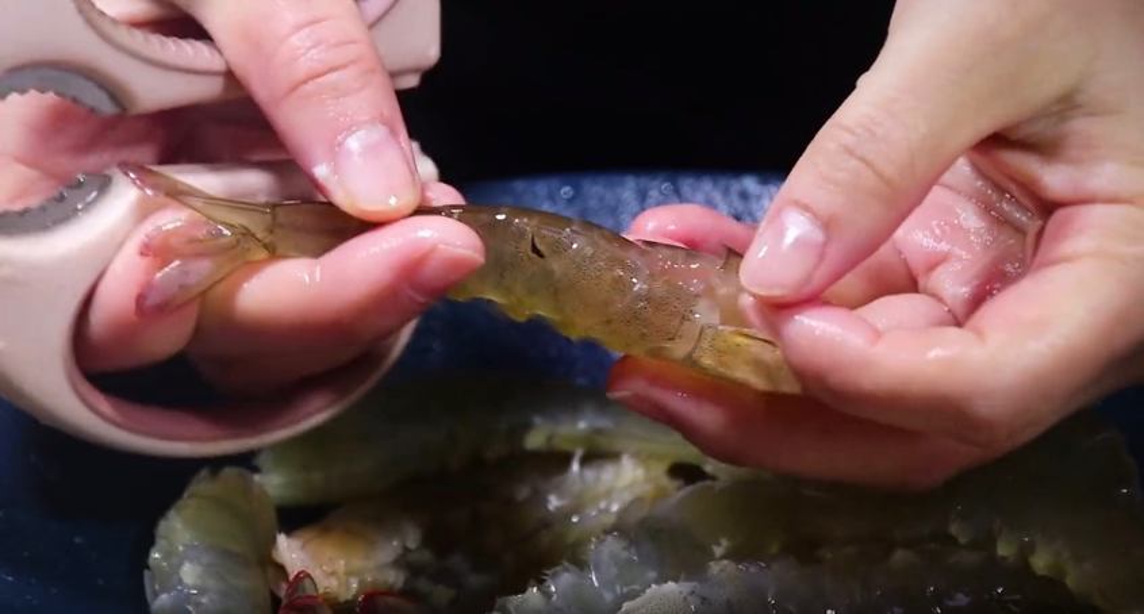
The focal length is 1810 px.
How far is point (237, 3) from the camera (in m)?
0.301
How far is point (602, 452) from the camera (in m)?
0.379
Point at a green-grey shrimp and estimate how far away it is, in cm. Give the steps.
Pixel: (510, 272)
Endpoints: (121, 169), (780, 353)
Apparent span = sqrt((780 - 121)**2 + (353 - 169)**2) = 684 px
Physical span ~ 11.3 cm
Distance from the camera = focal length * physical span / apparent span = 1810 * 11.3 / 684 = 29.9 cm
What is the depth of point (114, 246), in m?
0.286
